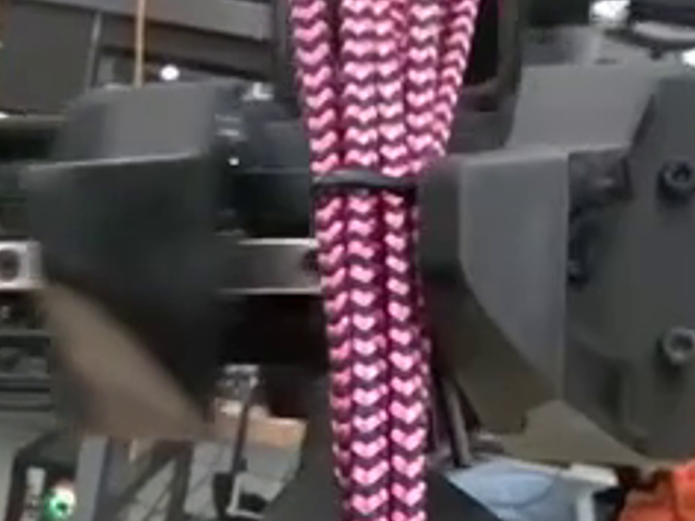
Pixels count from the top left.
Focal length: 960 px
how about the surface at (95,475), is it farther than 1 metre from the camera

Yes

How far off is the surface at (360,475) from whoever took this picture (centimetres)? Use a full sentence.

The estimated depth of the surface at (360,475) from the camera is 8.6 centimetres.

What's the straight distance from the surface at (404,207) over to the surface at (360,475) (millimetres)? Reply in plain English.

Straight-line distance, the surface at (404,207) to the surface at (360,475): 25 millimetres.

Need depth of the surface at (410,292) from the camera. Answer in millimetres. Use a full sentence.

The camera is separated from the surface at (410,292) by 91 millimetres.

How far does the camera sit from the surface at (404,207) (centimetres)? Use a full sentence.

The camera sees the surface at (404,207) at a depth of 9.1 centimetres.

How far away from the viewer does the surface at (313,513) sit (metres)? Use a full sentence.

Along the camera's viewing axis, the surface at (313,513) is 0.092 metres out.

